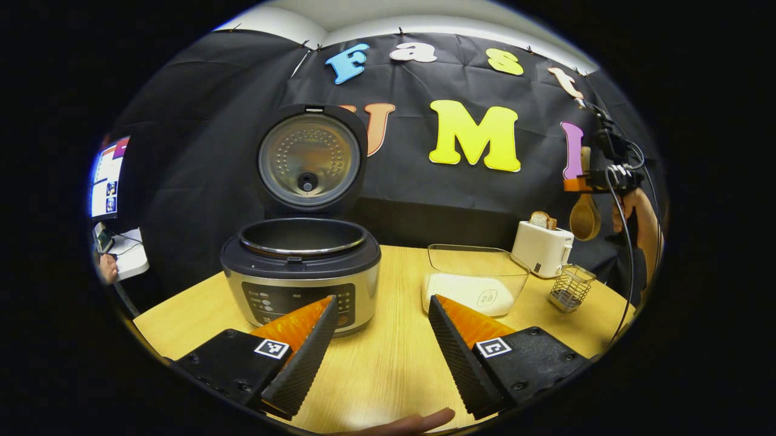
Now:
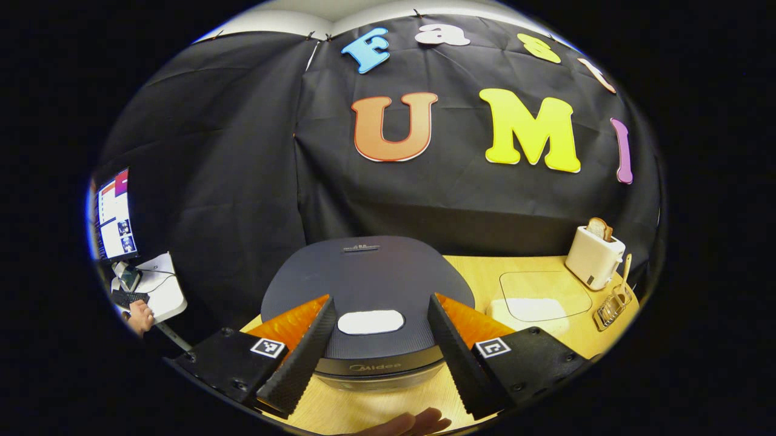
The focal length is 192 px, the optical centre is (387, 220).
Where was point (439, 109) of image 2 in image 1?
[394, 118]
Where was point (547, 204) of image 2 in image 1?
[487, 199]
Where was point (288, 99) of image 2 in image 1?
[271, 100]
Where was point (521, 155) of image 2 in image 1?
[461, 157]
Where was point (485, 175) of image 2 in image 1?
[427, 173]
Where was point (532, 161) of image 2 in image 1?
[472, 161]
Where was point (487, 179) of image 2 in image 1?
[429, 177]
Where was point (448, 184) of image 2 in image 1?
[394, 179]
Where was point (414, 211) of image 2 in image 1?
[363, 202]
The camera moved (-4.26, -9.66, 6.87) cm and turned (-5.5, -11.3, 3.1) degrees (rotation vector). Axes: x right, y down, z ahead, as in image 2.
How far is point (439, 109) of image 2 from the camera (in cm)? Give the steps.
In image 1: (394, 118)
Lens distortion: too large to triangulate
Depth by eye ≈ 47.4 cm
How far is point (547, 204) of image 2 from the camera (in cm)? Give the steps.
In image 1: (487, 199)
Lens distortion: too large to triangulate
Depth by eye ≈ 41.4 cm
